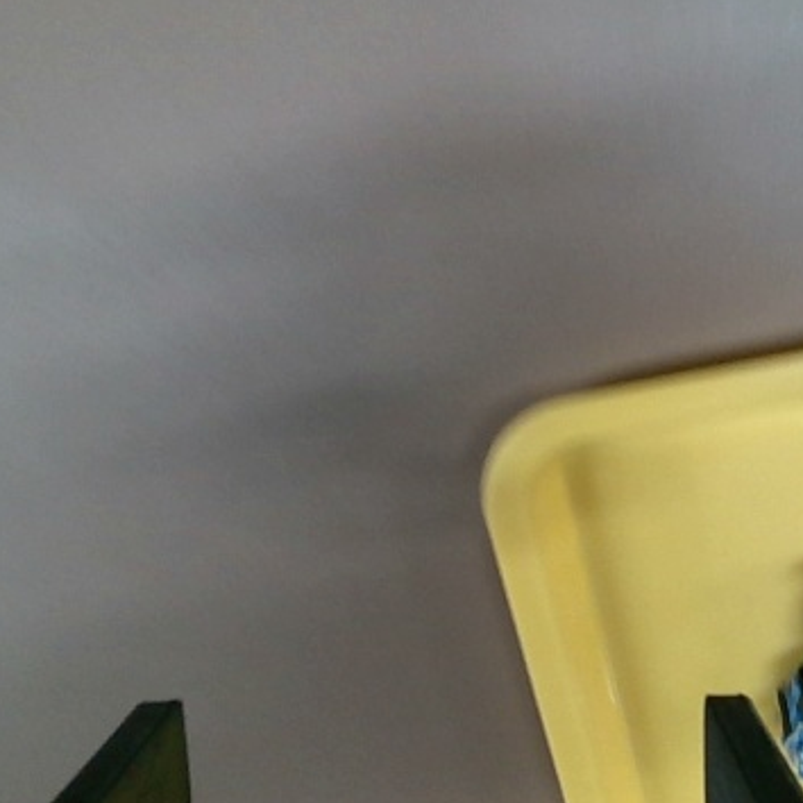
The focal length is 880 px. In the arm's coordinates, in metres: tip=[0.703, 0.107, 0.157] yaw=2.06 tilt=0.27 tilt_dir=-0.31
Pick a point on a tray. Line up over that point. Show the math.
Tray: at (681, 572)
Going straight down, the gripper lands at: (548, 450)
Gap right in the image ≈ 0.046 m
Gap up in the image ≈ -0.056 m
Image right, in the arm's axes = (cos(yaw), sin(yaw)) = (cos(2.06), sin(2.06)) = (-0.470, 0.883)
Image up, in the arm's axes = (-sin(yaw), cos(yaw)) = (-0.883, -0.470)
Move = gap right × image right + gap up × image up = 0.046 × (-0.470, 0.883) + (-0.056) × (-0.883, -0.470) = (0.028, 0.067) m
Target = tip + move = (0.703, 0.107) + (0.028, 0.067) = (0.731, 0.174) m
Length of the move = √(0.028² + 0.067²) = 0.073 m
Lined up before the move (within 0.02 m)? 0.073 ≥ 0.02, so no
